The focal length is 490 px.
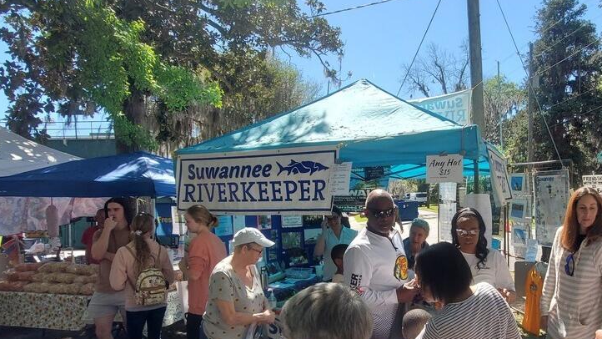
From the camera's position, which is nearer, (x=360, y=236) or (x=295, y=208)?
(x=360, y=236)

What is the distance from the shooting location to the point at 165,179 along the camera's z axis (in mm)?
6732

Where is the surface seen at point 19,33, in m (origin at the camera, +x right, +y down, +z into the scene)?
(-4.35, -2.12, 8.51)

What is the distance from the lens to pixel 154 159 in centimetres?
735

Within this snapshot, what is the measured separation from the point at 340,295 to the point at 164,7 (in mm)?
9663

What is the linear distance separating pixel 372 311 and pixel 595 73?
2878 centimetres

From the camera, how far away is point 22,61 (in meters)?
9.15

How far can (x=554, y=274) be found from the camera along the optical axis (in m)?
3.34

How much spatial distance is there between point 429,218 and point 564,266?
24518 millimetres

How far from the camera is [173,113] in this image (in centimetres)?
1398

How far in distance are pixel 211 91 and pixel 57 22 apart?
272 cm

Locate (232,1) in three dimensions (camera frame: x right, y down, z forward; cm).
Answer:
(-121, -310, 938)

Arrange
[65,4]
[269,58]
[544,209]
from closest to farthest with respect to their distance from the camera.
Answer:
[65,4] < [544,209] < [269,58]

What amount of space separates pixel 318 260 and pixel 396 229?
390 cm

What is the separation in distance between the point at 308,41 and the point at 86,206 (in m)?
6.54

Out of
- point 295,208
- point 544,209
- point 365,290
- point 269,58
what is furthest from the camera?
point 269,58

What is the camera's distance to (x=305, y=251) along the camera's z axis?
7455 millimetres

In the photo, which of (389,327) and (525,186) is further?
(525,186)

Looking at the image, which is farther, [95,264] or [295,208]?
[95,264]

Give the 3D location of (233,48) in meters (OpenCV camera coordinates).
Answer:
(-1.49, -2.80, 11.80)

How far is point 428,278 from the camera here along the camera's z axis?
2.16 metres

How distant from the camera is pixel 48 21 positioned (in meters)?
8.04

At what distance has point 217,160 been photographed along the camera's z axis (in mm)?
5257
